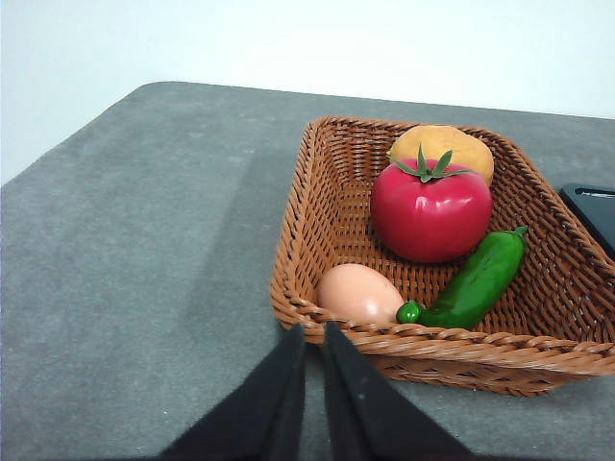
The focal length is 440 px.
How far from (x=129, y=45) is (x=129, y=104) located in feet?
0.40

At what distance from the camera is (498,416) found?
9.57 inches

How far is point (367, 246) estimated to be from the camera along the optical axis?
0.36 metres

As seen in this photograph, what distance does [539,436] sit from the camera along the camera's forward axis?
23.4 cm

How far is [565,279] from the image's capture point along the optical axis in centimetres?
27.8

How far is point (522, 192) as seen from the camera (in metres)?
0.36

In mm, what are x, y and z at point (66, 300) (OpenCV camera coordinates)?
(-165, 46, 293)

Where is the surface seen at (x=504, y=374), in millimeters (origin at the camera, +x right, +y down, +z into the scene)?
(100, 76, 232)

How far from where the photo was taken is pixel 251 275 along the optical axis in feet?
1.08

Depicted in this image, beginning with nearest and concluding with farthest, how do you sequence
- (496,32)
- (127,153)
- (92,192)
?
(92,192) → (127,153) → (496,32)

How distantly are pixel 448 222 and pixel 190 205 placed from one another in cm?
23.3

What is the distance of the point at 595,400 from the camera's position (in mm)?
256

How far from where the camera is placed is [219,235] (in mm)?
368

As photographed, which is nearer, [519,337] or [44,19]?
[519,337]

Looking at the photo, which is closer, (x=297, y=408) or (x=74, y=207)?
(x=297, y=408)

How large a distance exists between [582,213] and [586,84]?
39.6 cm

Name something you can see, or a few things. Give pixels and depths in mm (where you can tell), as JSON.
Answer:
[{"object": "tomato", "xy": [430, 211], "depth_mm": 305}, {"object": "wicker basket", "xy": [307, 225], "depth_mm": 288}, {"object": "orange-yellow fruit", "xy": [444, 145]}, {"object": "green pepper", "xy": [477, 279], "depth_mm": 284}, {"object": "egg", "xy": [359, 294], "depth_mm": 255}]

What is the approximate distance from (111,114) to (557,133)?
637mm
